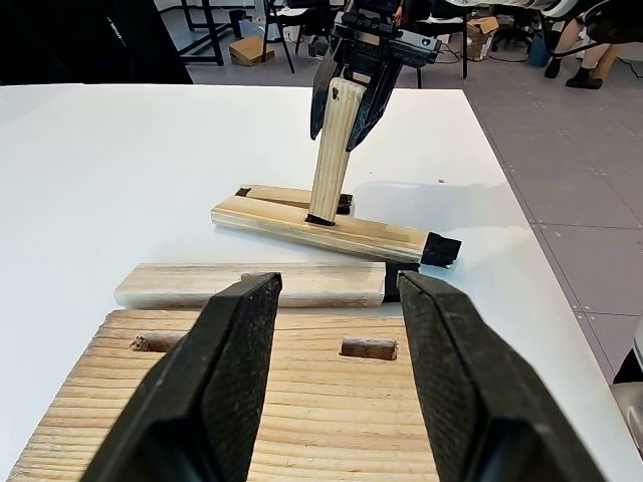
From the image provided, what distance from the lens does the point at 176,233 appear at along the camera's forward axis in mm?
311

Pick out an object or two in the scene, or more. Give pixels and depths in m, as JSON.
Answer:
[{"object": "crossbar", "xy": [338, 151], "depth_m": 0.241}]

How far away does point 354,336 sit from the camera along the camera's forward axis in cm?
21.0

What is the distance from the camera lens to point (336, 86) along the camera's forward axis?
214 mm

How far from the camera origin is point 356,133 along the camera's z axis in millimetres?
228

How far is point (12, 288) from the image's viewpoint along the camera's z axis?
10.44 inches

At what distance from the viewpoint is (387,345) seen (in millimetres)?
209

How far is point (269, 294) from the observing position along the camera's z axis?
0.299 ft

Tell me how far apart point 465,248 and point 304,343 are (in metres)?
0.181

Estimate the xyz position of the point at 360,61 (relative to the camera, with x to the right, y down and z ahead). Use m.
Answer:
(0.022, -0.148, 0.226)

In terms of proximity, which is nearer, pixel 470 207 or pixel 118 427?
pixel 118 427

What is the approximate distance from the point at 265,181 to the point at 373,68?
0.190 m

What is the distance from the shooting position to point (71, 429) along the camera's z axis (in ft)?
0.558

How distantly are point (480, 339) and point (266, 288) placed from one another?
56 millimetres

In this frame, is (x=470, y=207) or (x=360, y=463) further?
(x=470, y=207)

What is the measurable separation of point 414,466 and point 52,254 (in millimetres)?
357

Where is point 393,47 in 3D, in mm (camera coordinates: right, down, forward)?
(45, -153, 219)
